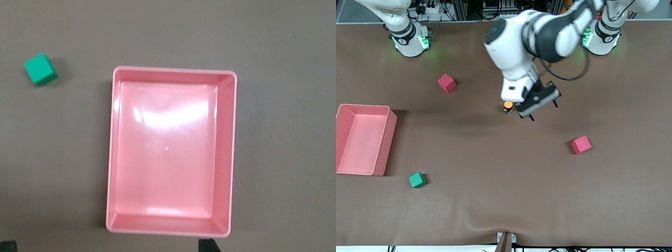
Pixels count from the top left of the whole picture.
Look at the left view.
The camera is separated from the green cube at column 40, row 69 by 653 millimeters.
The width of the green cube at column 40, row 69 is 54 millimeters.
